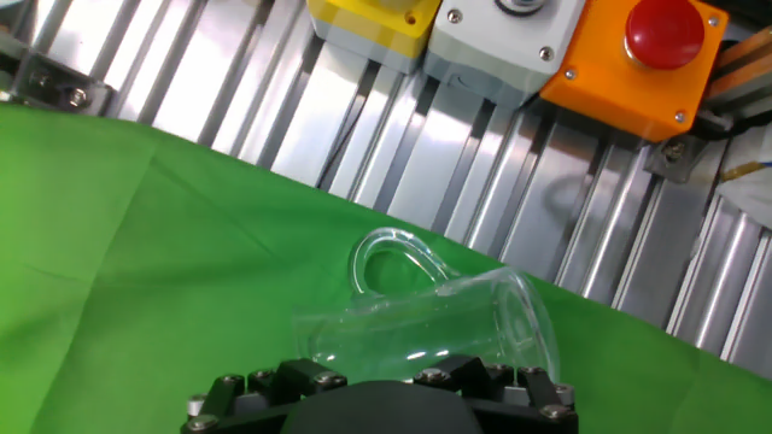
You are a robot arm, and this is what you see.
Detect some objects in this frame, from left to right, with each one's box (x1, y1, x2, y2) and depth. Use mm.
- green cloth: [0, 106, 772, 434]; 333 mm
- black metal bracket: [0, 33, 115, 116]; 317 mm
- clear glass mug: [294, 228, 560, 382]; 333 mm
- orange emergency stop box: [540, 0, 729, 142]; 292 mm

